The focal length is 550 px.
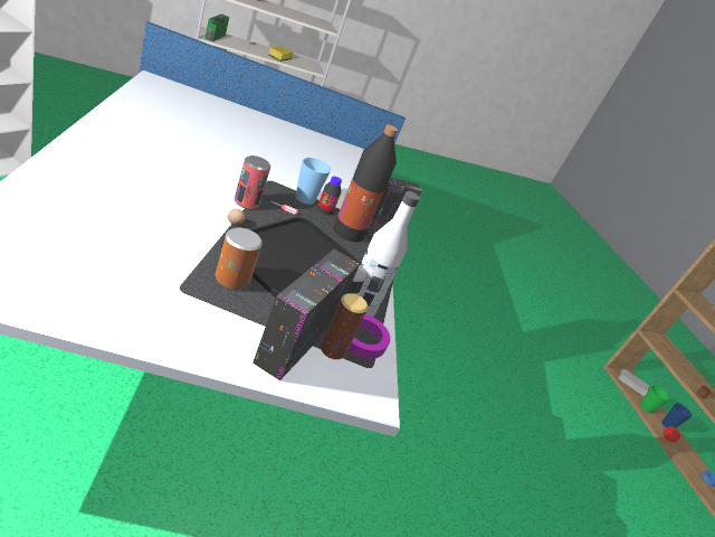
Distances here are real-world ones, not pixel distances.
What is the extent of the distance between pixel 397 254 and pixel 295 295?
0.274 meters

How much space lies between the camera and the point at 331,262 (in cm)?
104.0

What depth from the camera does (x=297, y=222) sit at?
56.21 inches

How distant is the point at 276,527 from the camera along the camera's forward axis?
1.491 meters

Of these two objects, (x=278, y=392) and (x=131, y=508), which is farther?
(x=131, y=508)

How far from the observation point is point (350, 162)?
6.089 feet

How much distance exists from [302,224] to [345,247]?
12.9cm

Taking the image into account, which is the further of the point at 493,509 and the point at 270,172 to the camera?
the point at 493,509

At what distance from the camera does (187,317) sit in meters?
1.028

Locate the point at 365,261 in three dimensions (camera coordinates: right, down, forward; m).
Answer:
(0.018, -0.015, 1.146)

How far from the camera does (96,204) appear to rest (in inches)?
47.20

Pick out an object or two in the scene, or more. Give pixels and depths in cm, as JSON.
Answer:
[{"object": "can", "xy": [251, 182], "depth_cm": 135.0}, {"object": "bottle", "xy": [330, 196], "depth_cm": 148.3}, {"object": "cup", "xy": [311, 179], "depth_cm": 147.2}]

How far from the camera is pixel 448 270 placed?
2.931 metres

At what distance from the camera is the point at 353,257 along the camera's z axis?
1.369m

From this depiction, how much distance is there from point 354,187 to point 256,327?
0.481 m

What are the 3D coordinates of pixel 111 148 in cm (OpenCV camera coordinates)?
(-62.8, -30.6, 139.9)

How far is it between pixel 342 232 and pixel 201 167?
1.389 feet

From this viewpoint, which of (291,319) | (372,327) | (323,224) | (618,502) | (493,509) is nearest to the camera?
(291,319)
